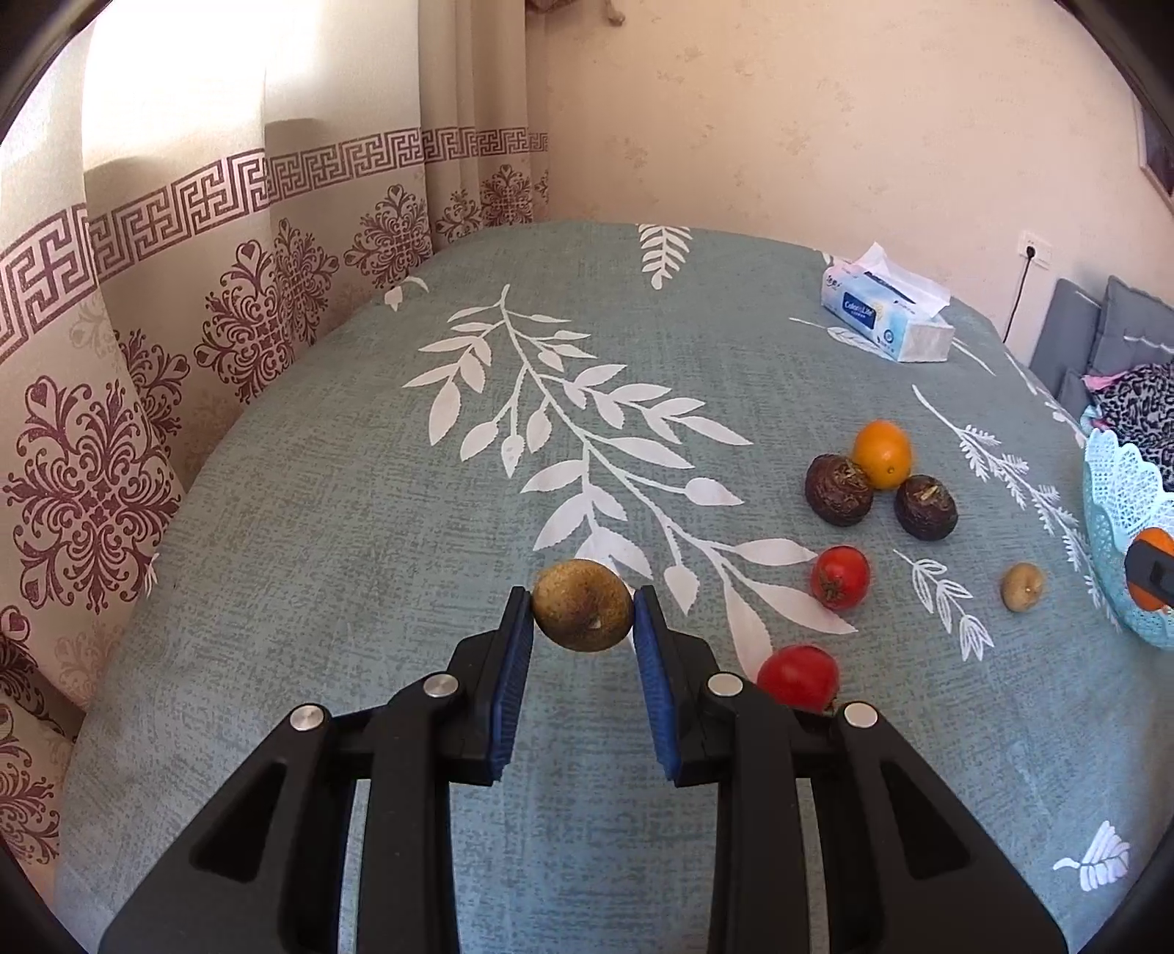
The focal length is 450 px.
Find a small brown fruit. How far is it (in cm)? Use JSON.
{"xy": [580, 604], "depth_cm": 11.0}
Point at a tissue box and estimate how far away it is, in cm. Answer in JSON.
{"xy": [858, 296], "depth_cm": 34.5}
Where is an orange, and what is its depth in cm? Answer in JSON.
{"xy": [882, 448], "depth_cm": 19.8}
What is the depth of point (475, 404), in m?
0.257
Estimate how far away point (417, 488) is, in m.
0.209
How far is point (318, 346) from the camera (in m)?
0.300
